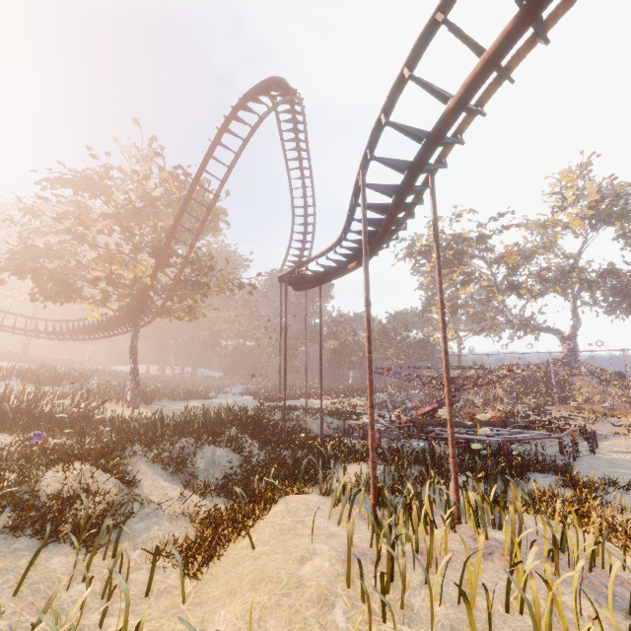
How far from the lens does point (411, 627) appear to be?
13.7 ft

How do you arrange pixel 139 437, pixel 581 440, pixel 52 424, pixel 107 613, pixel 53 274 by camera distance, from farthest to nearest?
pixel 53 274, pixel 581 440, pixel 52 424, pixel 139 437, pixel 107 613

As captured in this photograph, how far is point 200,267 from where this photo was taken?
73.4ft

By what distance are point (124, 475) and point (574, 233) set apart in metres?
60.6

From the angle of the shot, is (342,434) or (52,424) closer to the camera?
(52,424)

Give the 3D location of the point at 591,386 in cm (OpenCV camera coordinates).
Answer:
(3333, 864, 3816)

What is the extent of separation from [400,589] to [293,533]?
2887mm

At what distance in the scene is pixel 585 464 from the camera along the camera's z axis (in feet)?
44.0

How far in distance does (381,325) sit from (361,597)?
76.1 meters

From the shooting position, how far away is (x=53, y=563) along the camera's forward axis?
5.96 metres

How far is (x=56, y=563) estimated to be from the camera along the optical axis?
19.6 feet

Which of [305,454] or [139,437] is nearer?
[139,437]

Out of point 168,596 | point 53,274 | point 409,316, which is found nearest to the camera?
point 168,596

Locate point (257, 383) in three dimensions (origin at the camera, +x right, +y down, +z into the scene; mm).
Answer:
(-13962, 16349, 76375)

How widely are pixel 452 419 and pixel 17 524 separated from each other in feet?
32.1

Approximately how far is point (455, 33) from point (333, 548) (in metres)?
10.1

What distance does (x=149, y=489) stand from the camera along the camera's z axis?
31.8ft

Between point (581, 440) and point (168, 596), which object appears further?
point (581, 440)

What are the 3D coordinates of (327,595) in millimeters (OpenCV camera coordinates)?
(184, 4177, 4715)

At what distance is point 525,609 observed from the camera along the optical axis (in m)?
4.80

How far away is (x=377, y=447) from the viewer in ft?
53.6

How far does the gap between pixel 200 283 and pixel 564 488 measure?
2383 cm

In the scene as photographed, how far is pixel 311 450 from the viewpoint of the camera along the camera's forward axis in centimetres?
1722
